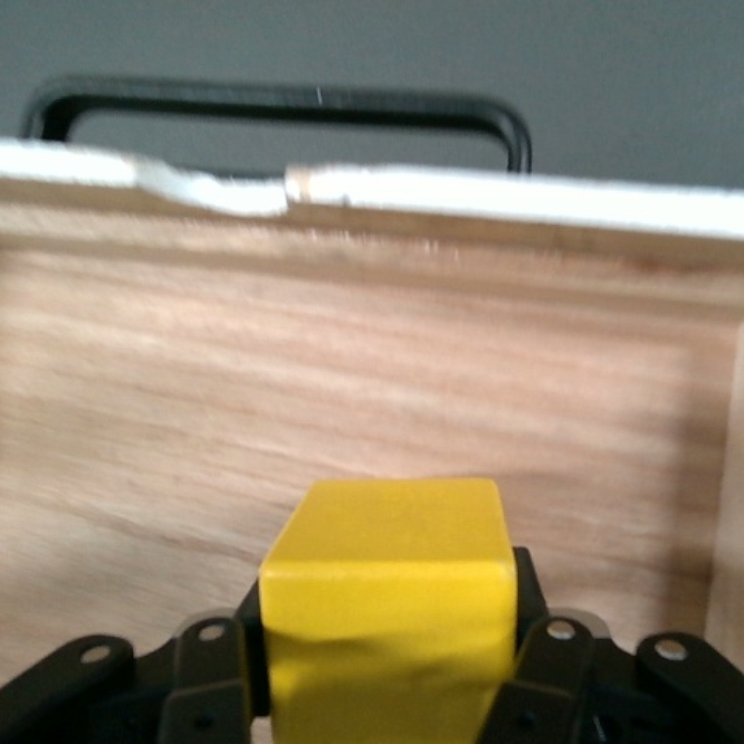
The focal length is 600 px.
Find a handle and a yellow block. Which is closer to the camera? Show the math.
Handle: pixel (270, 112), depth ≈ 19.2 cm
Yellow block: pixel (389, 575), depth ≈ 11.9 cm
Compare the depths: 11.9 < 19.2
Closer: yellow block
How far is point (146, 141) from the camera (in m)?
0.317
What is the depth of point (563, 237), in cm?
15.2
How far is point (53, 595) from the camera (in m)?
0.226
